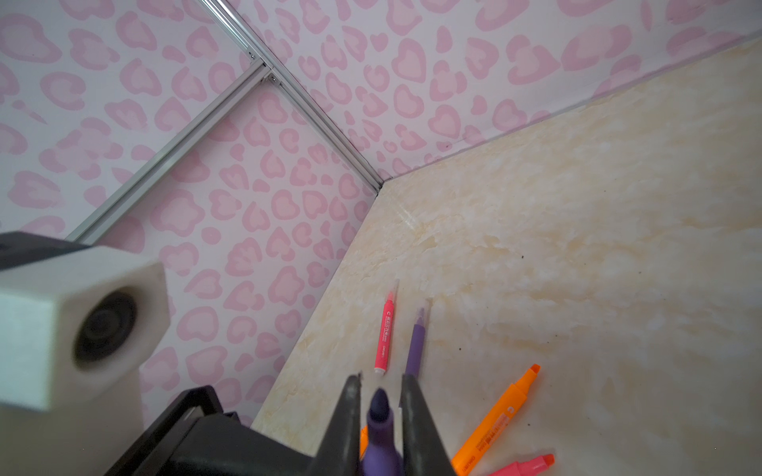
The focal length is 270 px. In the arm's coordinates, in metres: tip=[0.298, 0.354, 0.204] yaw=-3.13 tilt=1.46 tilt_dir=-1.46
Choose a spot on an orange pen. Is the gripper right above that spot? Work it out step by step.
Orange pen: at (503, 415)
Where the gripper would land: below the image
Error right in the image ≈ -0.021 m
Error up in the image ≈ 0.054 m
Image right, in the arm's axes = (cos(yaw), sin(yaw)) = (cos(-3.13), sin(-3.13)) = (-1.000, -0.012)
Image up, in the arm's axes = (-sin(yaw), cos(yaw)) = (0.012, -1.000)
Move = error right * image right + error up * image up = -0.021 * (-1.000, -0.012) + 0.054 * (0.012, -1.000) = (0.022, -0.054) m
New position = tip + move = (0.298, 0.354) + (0.022, -0.054) = (0.320, 0.300) m
Distance to move = sqrt(0.022^2 + (-0.054)^2) = 0.058 m
Lined up (within 0.02 m)? 0.058 >= 0.02, so no
